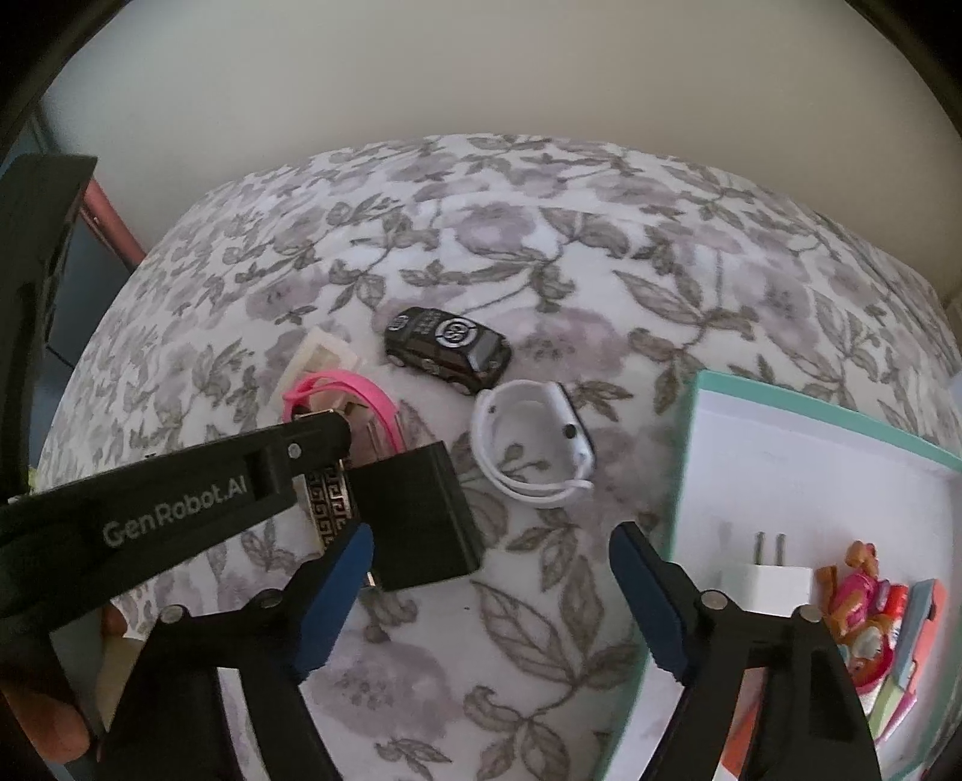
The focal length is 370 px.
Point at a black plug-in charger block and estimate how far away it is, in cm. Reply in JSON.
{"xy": [409, 497], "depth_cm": 13.4}
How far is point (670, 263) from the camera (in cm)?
20.6
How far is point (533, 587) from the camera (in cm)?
14.6
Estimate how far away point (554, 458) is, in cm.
16.9
